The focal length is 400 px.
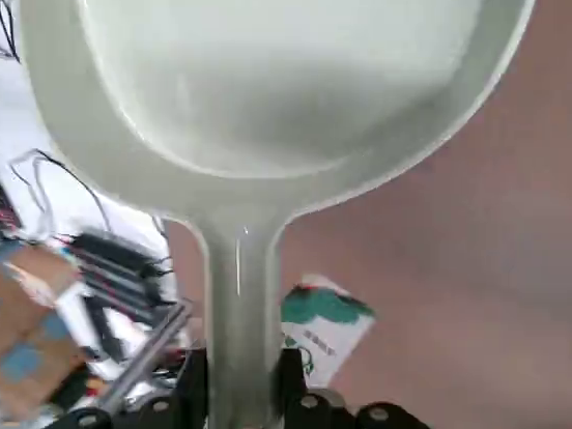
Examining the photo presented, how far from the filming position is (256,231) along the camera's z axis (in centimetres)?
14.6

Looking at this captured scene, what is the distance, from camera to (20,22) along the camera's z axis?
16.0 centimetres

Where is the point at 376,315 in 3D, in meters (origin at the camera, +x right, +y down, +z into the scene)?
(0.149, 0.168, 0.667)

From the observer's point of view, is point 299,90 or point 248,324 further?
point 299,90

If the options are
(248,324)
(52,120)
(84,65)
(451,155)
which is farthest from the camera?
(451,155)

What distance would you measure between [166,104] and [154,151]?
0.081 ft

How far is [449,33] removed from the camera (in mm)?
170

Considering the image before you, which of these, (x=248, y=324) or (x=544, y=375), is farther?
(x=544, y=375)

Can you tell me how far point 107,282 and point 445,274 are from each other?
0.791 metres

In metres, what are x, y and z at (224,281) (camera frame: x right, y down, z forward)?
(-0.022, 0.024, 0.142)

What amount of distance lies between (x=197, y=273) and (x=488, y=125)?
24.99 inches

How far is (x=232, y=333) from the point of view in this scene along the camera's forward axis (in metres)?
0.139

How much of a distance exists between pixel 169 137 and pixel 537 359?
1.962 ft

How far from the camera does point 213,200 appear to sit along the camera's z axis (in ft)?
0.542

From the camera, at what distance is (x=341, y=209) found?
0.572 m

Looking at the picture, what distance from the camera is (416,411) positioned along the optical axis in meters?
0.780

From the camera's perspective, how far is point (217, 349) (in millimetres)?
138

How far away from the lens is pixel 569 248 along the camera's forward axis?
45.2 cm

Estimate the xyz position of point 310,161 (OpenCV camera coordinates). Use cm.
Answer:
(1.1, -2.5, 19.1)

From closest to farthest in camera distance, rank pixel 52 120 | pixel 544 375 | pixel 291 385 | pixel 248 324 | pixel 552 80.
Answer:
1. pixel 291 385
2. pixel 248 324
3. pixel 52 120
4. pixel 552 80
5. pixel 544 375

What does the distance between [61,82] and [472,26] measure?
0.174 m

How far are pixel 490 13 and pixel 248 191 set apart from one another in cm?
11.5

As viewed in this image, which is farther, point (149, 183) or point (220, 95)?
point (220, 95)
